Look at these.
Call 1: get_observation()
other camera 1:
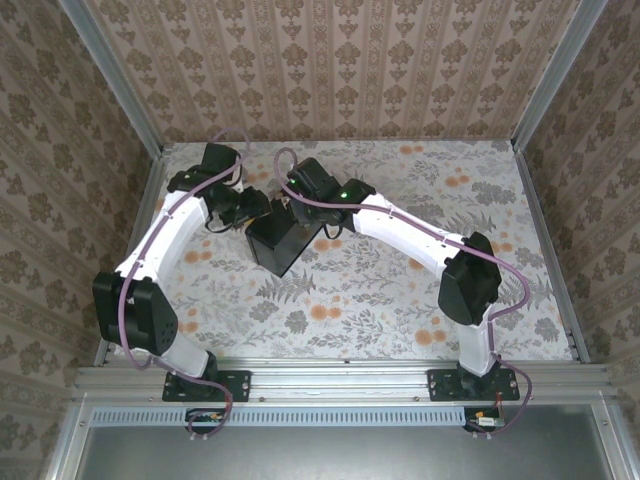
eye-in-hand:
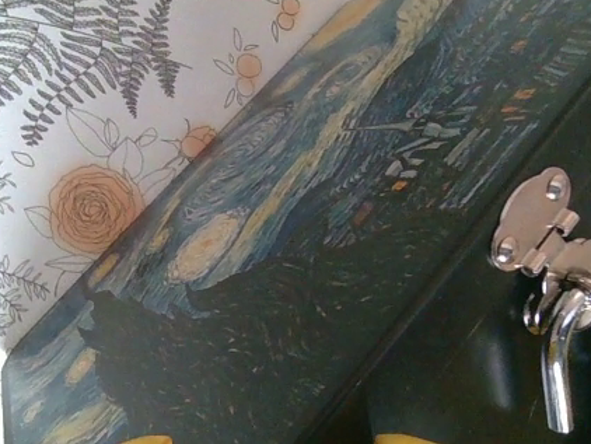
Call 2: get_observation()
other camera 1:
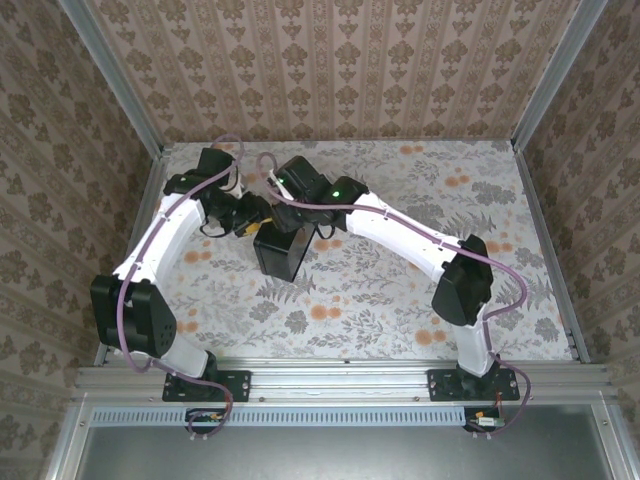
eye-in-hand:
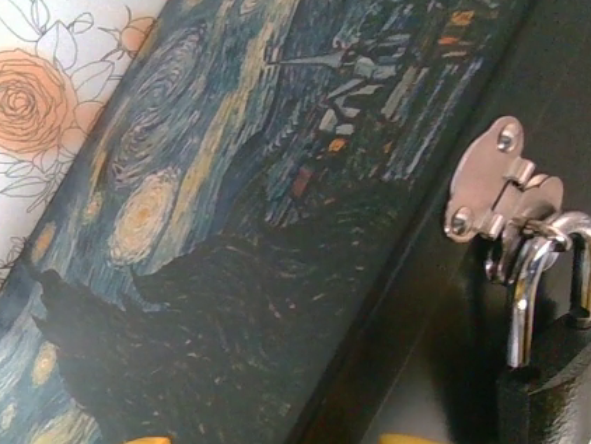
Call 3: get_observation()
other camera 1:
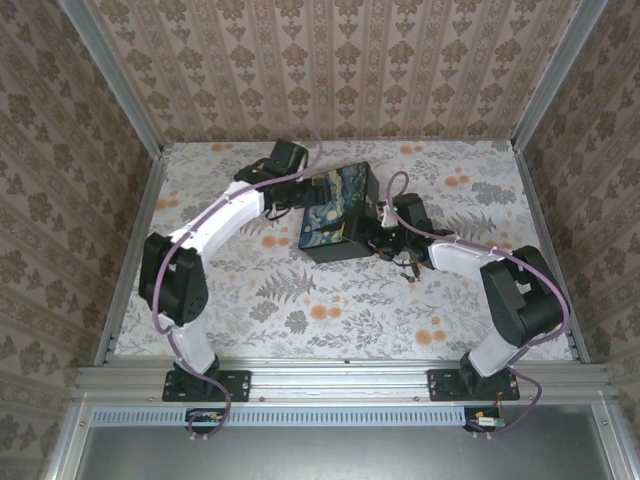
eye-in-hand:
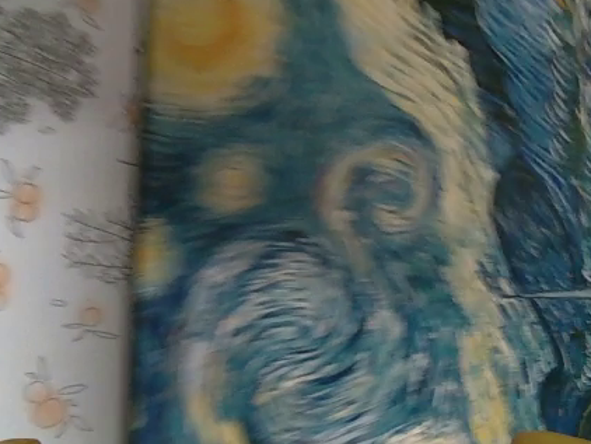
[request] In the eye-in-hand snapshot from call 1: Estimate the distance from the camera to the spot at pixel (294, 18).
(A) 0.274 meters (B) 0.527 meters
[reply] (A) 0.274 meters
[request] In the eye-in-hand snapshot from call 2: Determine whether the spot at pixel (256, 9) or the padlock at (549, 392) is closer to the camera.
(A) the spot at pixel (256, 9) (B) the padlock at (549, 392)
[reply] (B) the padlock at (549, 392)
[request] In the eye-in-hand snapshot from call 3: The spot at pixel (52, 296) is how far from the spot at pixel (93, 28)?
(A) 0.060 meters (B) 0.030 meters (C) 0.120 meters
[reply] (C) 0.120 meters
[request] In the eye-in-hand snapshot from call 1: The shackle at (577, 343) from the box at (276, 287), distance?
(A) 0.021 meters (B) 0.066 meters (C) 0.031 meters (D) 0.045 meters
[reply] (B) 0.066 meters
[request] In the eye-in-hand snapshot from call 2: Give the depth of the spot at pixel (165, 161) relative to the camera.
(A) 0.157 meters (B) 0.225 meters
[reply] (A) 0.157 meters
